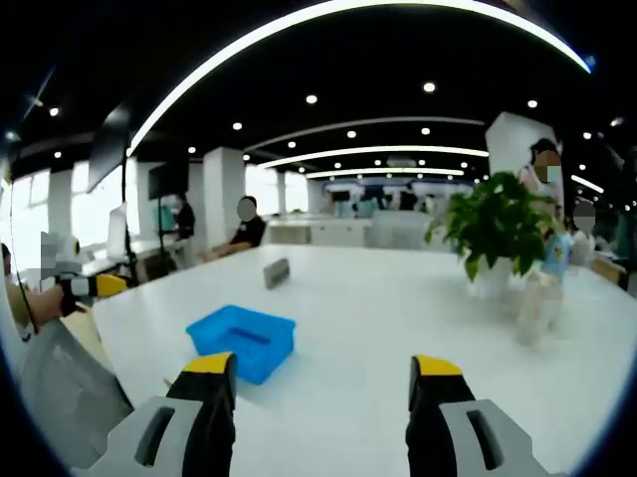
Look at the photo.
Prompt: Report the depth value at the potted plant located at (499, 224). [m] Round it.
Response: Approx. 0.34 m.

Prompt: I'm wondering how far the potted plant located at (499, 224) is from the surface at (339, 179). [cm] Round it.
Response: Approx. 560 cm.

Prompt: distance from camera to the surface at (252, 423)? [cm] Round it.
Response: Approx. 18 cm.

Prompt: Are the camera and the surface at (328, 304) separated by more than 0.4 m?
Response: Yes.

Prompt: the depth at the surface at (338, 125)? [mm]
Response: Approx. 3316 mm.

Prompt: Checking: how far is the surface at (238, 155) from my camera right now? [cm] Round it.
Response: Approx. 375 cm.

